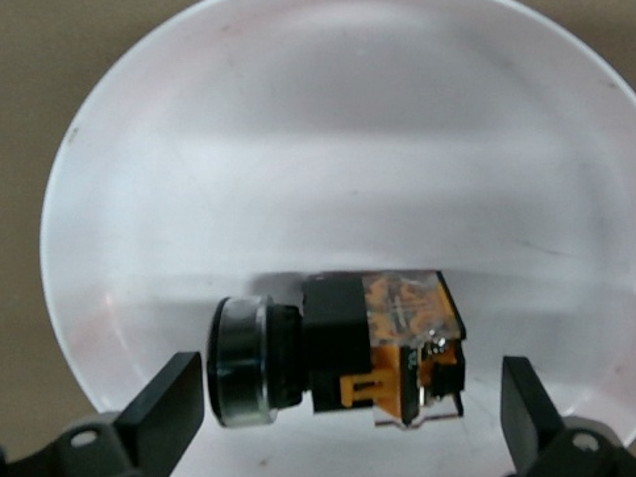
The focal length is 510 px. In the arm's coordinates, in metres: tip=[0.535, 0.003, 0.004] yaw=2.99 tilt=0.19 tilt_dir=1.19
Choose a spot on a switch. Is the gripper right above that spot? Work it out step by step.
Switch: pixel (362, 345)
Spot straight below the gripper: (359, 351)
Offset right in the image ~ 0.005 m
Offset up in the image ~ 0.025 m
Image right, in the arm's axes = (cos(yaw), sin(yaw)) = (cos(2.99), sin(2.99)) = (-0.989, 0.151)
Image up, in the arm's axes = (-sin(yaw), cos(yaw)) = (-0.151, -0.989)
Move = offset right * image right + offset up * image up = 0.005 * (-0.989, 0.151) + 0.025 * (-0.151, -0.989) = (-0.009, -0.024) m
Target = tip + move = (0.535, 0.003) + (-0.009, -0.024) = (0.526, -0.021) m
Length of the move = sqrt((-0.009)**2 + (-0.024)**2) = 0.026 m
Lined up (within 0.02 m)? 0.026 >= 0.02, so no
